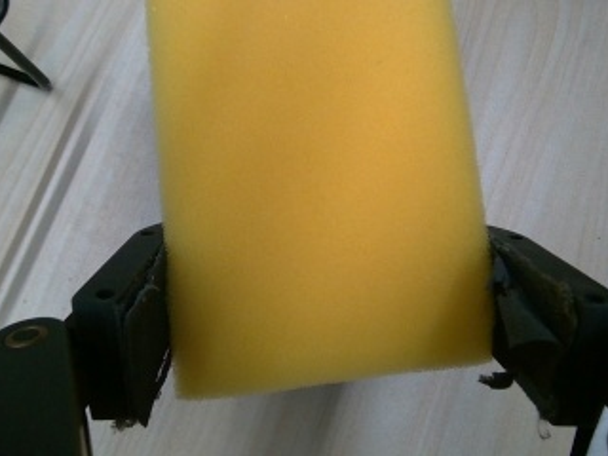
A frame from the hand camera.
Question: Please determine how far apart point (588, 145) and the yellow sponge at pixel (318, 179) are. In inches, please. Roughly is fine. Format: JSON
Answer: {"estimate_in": 5}

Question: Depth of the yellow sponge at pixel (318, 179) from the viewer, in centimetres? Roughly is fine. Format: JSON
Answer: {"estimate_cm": 9}

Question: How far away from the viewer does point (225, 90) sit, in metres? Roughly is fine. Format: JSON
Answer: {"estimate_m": 0.09}

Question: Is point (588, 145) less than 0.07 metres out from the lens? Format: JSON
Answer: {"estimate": false}

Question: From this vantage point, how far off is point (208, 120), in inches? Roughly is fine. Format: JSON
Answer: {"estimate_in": 3}

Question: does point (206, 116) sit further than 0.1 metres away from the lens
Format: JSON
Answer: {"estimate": false}

